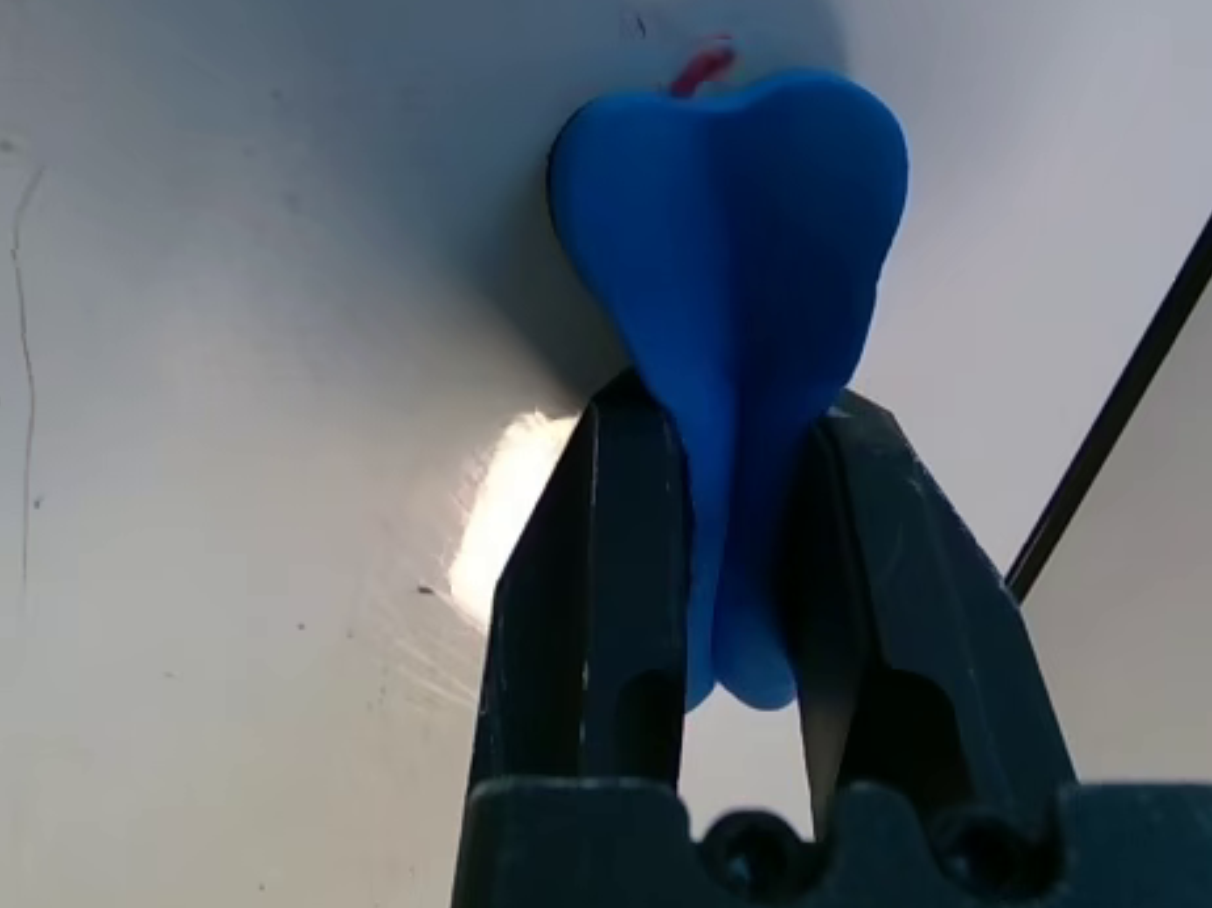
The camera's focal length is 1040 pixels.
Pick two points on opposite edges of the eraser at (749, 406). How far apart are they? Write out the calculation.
Real size ≈ 7.0 cm
Edge pixels: (720, 97), (779, 708)
Size in the image = √((779 − 720)² + (708 − 97)²) = 614 px
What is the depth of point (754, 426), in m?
0.11
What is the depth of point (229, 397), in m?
0.13
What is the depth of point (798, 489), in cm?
11.1
